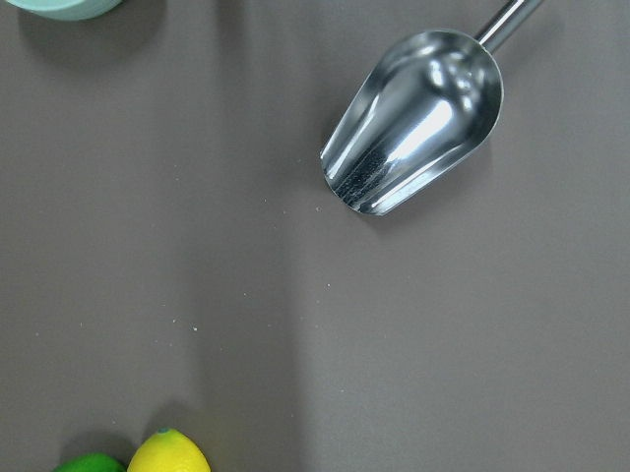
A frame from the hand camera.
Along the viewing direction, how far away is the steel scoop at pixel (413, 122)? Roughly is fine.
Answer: Estimated at 342 mm.
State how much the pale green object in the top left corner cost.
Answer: Can't tell from the photo
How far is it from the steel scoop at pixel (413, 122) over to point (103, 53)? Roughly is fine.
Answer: The distance is about 270 mm.
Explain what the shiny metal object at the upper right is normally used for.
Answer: It is used for scooping up and transferring loose things such as ice, flour or grain.
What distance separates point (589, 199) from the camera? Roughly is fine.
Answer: The camera is 353 mm from point (589, 199).
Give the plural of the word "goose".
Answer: The plural of "goose" is "geese".
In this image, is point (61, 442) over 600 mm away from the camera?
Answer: no
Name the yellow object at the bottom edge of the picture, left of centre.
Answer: A lemon, possibly a toy
